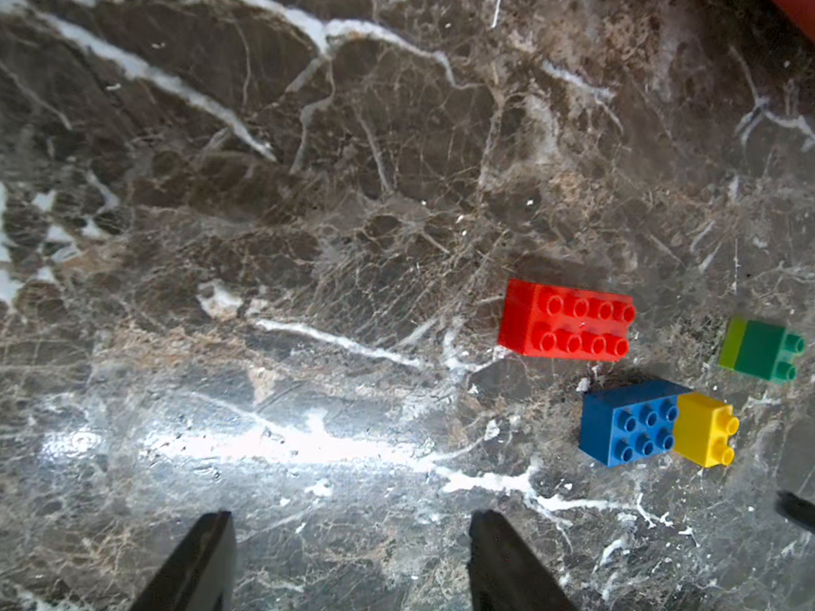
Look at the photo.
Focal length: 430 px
Q: What's the distance from my viewpoint to the yellow brick at (705,425)? In inches, please.
A: 9.0 in
